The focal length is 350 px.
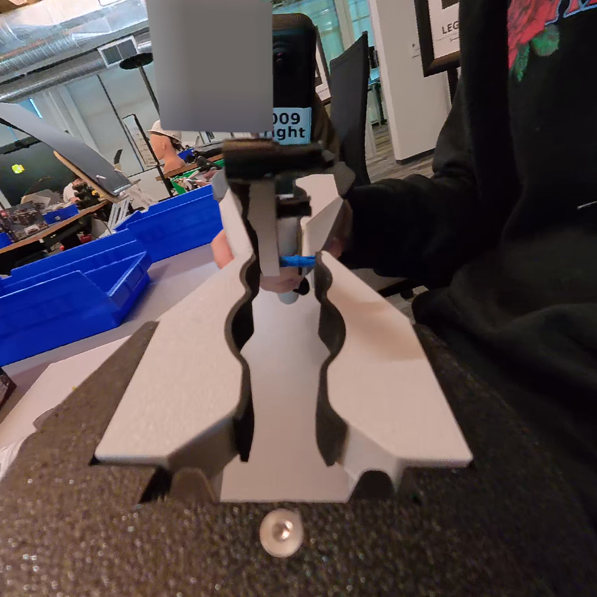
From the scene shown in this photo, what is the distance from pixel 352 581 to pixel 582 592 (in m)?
0.032

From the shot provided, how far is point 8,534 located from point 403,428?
2.66 inches

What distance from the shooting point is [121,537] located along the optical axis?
0.161 ft

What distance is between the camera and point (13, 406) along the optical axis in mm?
407

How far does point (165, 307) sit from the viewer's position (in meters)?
0.534

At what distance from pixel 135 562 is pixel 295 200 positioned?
4.70 inches

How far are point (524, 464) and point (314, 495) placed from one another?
0.172 m

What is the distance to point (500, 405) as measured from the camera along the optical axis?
0.249 ft

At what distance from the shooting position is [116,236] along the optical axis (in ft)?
2.138

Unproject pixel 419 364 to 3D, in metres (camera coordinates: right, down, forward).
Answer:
(0.028, 0.015, 0.085)

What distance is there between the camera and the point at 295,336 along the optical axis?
0.359m

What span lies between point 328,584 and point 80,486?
0.043 meters

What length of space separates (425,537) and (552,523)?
2.3cm

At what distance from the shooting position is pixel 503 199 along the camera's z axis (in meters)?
0.299

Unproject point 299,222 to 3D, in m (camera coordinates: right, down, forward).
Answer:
(0.000, -0.038, 0.170)

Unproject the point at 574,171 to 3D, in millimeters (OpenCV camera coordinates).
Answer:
(157, -74, 206)

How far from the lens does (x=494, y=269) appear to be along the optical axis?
0.283 metres

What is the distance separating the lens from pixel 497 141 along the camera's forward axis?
280 millimetres
